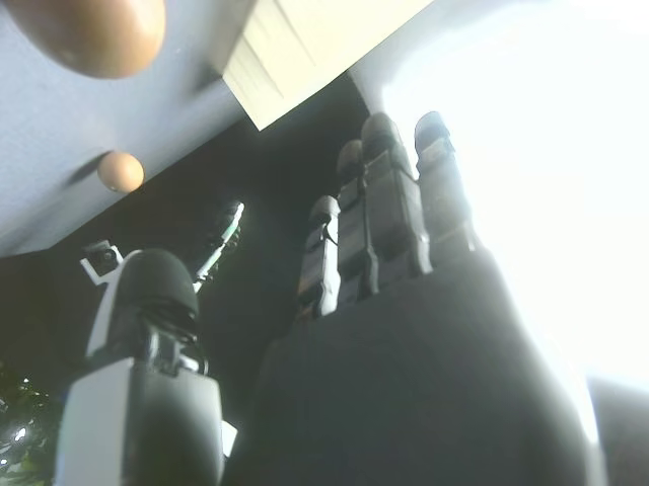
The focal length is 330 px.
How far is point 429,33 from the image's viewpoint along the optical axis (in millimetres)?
553

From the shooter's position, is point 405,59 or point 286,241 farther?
point 286,241

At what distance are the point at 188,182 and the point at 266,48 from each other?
698 millimetres

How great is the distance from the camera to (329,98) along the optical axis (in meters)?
0.804

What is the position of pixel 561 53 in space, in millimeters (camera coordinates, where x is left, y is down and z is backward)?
(-295, -283, -452)

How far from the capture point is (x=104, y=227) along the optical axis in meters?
0.840

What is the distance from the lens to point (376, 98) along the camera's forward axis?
0.704 meters

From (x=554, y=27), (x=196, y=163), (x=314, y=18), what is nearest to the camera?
(x=314, y=18)

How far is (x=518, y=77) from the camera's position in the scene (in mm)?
501

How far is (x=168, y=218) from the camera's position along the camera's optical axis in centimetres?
88.8

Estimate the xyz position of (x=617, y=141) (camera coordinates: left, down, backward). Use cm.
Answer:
(-37.4, -16.3, -45.6)

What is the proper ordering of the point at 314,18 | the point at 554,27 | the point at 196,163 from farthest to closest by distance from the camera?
the point at 196,163
the point at 554,27
the point at 314,18

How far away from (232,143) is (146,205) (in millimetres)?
276

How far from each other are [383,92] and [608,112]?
394 mm

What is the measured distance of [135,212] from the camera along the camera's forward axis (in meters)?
0.862

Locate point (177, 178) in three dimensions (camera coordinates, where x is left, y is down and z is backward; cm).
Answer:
(44.5, -21.1, -87.9)

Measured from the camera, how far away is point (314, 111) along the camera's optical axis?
2.707ft

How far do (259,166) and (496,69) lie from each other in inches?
23.45

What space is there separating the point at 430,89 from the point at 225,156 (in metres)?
0.549

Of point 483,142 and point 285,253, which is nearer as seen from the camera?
point 483,142

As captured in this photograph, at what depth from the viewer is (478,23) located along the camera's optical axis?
0.496 metres

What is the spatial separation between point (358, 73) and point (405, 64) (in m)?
0.127
